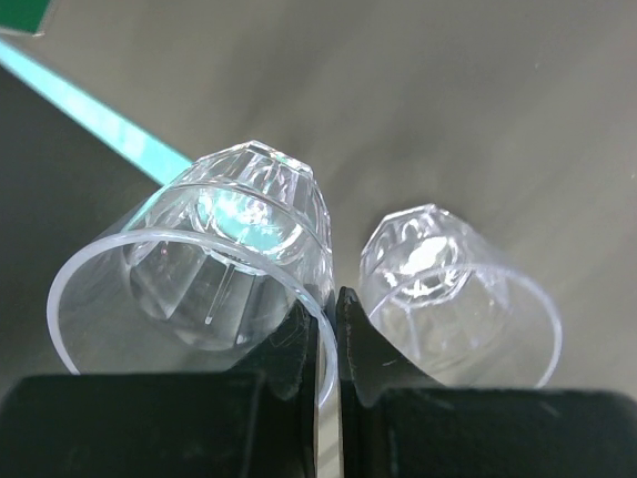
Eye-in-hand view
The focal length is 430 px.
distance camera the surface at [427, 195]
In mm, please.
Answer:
237 mm
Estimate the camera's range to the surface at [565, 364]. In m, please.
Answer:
0.280 m
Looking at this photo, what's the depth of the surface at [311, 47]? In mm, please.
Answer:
209 mm
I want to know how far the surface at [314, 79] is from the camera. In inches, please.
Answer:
8.4 in
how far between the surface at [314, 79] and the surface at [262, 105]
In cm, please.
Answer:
2.9 cm
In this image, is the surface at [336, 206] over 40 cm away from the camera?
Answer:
no
